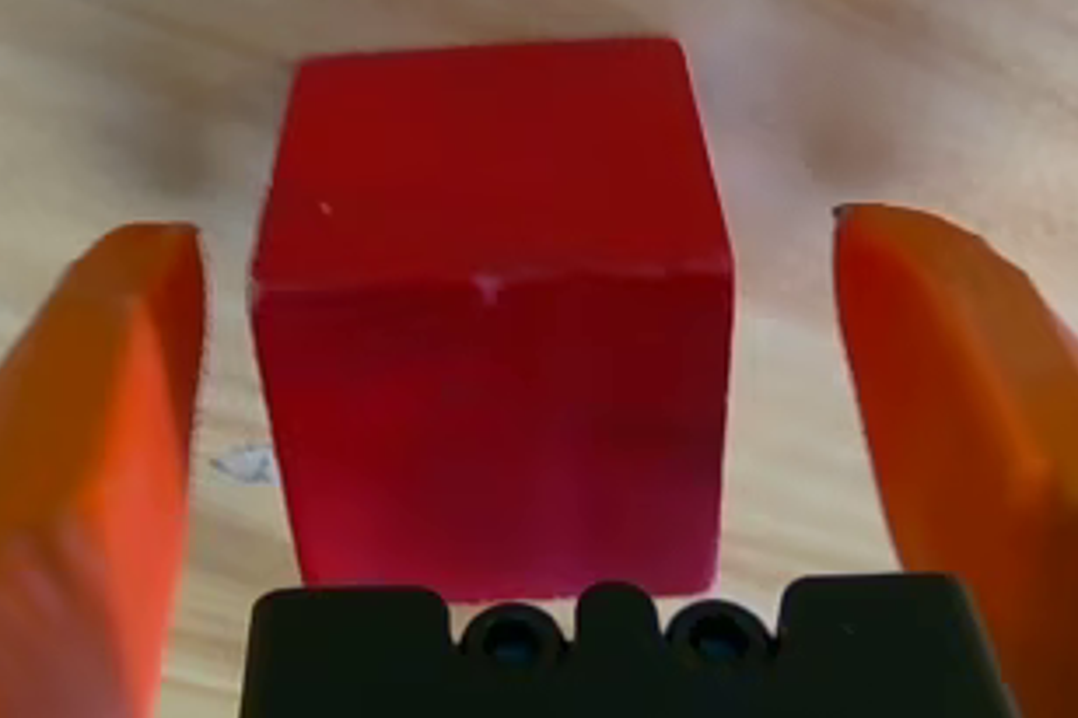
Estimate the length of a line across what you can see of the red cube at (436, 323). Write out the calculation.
Real size ≈ 3.8 cm
Edge pixels: (254, 330), (733, 313)
Size in the image = √((733 − 254)² + (330 − 313)²) = 479 px
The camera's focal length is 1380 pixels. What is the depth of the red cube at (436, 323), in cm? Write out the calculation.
Distance from the camera = focal length × real size ÷ size in the image = 1380 × 3.8 ÷ 479 = 10.9 cm
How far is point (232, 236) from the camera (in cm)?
15.9
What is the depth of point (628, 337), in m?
0.109
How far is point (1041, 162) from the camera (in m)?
0.152
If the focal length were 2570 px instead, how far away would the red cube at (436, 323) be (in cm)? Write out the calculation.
Distance from the camera = focal length × real size ÷ size in the image = 2570 × 3.8 ÷ 479 = 20.4 cm
